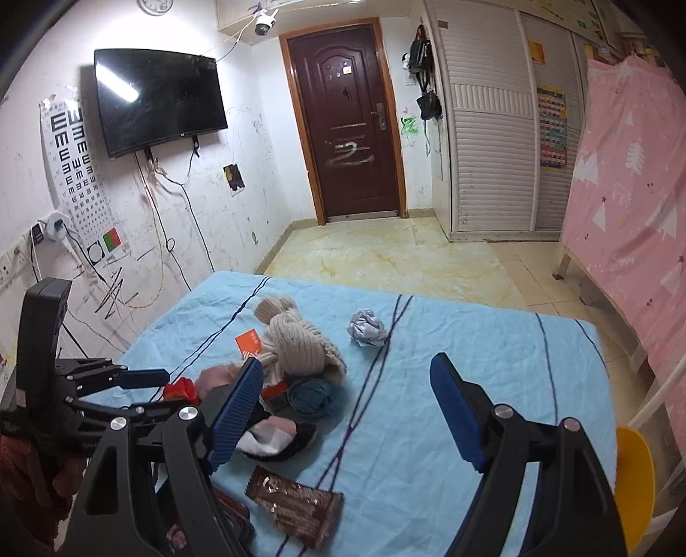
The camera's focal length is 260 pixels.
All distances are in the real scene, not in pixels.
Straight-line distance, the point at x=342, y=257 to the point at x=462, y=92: 1.54 m.
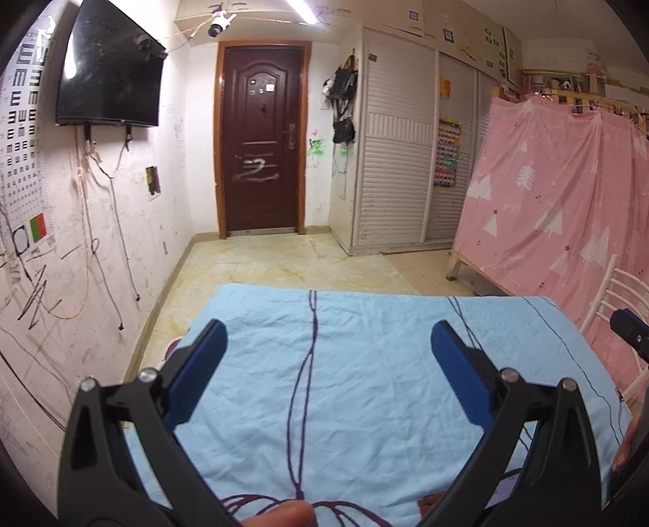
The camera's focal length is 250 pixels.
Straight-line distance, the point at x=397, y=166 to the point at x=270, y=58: 1.61 m.
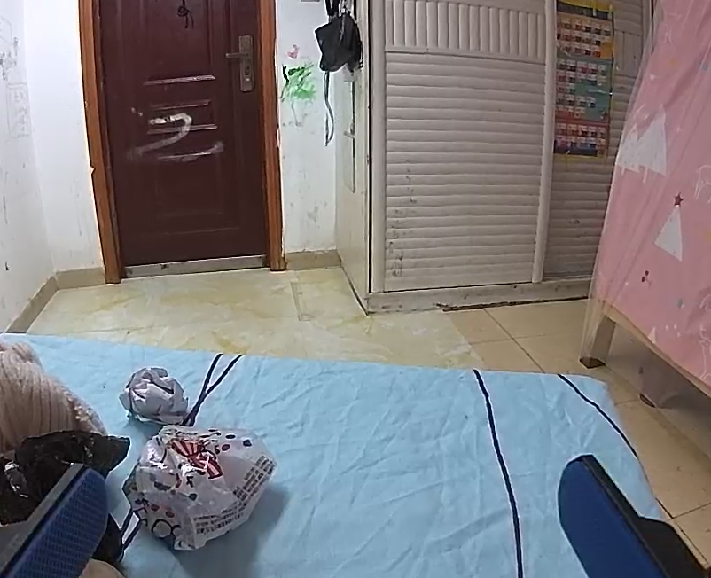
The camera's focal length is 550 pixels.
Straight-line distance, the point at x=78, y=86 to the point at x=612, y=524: 2.64 m.
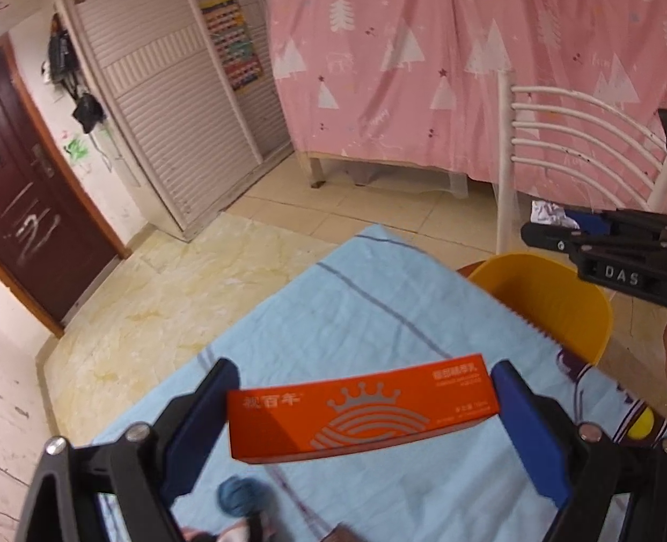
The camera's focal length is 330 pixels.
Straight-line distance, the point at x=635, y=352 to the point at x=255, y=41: 2.72 m.
